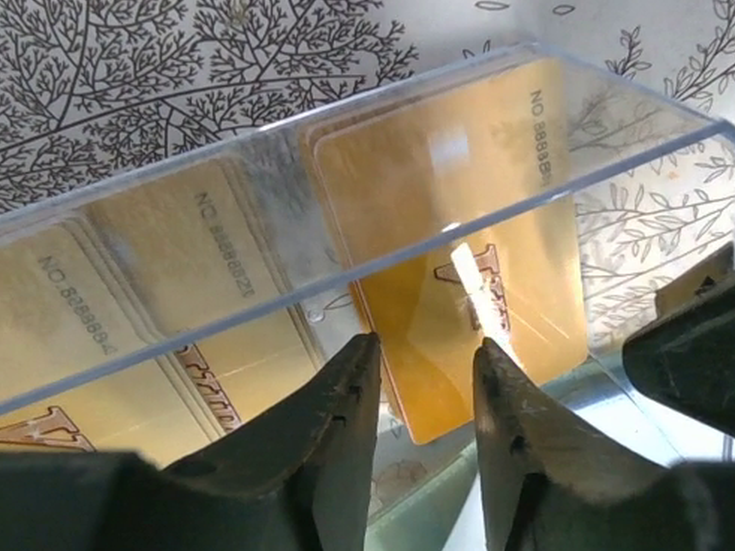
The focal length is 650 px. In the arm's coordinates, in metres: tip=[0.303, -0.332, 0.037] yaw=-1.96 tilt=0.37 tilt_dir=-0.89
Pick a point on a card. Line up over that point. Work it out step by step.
Card: pixel (442, 159)
Spot straight below the gripper: (424, 348)
Offset right in the image ≈ 0.003 m
Offset up in the image ≈ 0.047 m
Image right, in the arm's axes = (cos(yaw), sin(yaw)) = (cos(-1.96), sin(-1.96)) = (-0.379, -0.925)
Image up, in the arm's axes = (-sin(yaw), cos(yaw)) = (0.925, -0.379)
Move = offset right × image right + offset up × image up = 0.003 × (-0.379, -0.925) + 0.047 × (0.925, -0.379) = (0.042, -0.021) m
Goal = tip + move = (0.303, -0.332) + (0.042, -0.021) = (0.345, -0.353) m
Length of the move = √(0.042² + (-0.021)²) = 0.047 m
Lined up to begin with (within 0.02 m)? 0.047 ≥ 0.02, so no
